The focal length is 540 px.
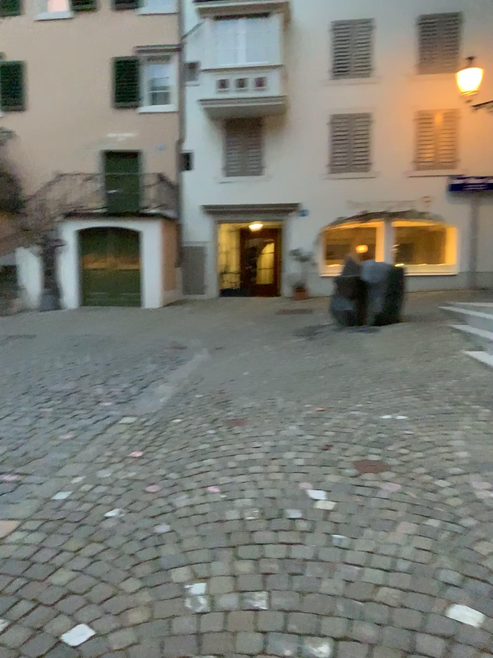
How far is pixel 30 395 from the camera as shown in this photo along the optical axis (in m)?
4.92

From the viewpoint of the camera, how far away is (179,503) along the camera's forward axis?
2764mm

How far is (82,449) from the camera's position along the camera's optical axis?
3.60m

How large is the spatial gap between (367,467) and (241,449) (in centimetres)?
82

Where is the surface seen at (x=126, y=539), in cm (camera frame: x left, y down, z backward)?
(53, 97, -243)

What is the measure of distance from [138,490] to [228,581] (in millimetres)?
967

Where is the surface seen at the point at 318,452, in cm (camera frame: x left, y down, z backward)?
(-46, 82, -342)

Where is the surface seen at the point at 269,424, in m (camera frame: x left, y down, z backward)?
(-0.18, 0.76, -4.03)

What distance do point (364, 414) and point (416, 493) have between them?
1.38 metres

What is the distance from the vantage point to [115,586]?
2102 mm

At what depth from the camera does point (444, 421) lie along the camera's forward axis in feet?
12.8

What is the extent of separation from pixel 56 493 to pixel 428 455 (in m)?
2.16

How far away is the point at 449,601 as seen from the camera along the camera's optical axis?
6.44 feet

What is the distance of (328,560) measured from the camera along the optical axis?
87.8 inches

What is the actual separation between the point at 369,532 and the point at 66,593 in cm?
129

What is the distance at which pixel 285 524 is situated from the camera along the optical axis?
2.53 m

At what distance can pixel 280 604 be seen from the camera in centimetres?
198
